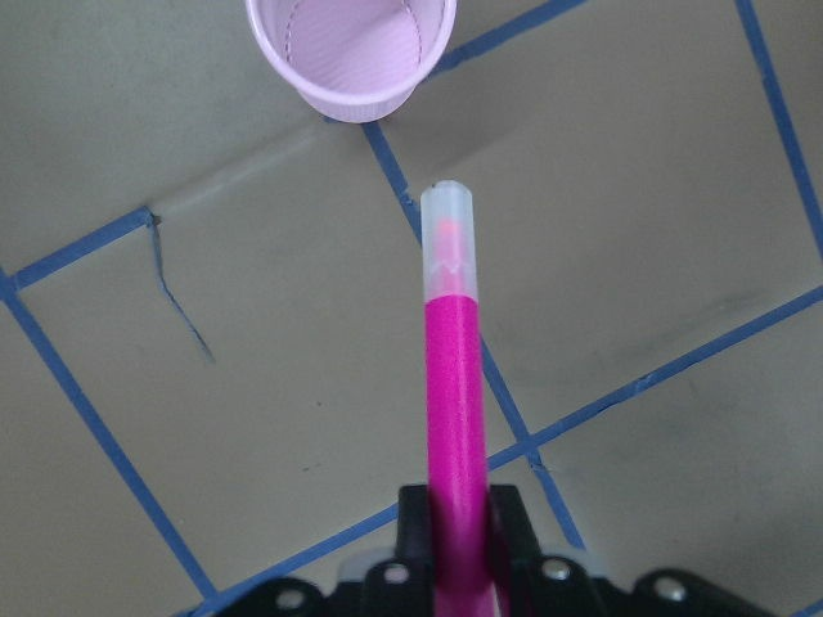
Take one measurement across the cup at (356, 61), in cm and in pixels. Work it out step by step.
True span ≈ 7.2 cm
Edges: (269, 61), (436, 61)
Span in the image = 436 - 269 = 167 px
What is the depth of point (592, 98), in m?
0.368
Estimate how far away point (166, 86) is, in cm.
34.5
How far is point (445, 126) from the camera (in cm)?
36.3
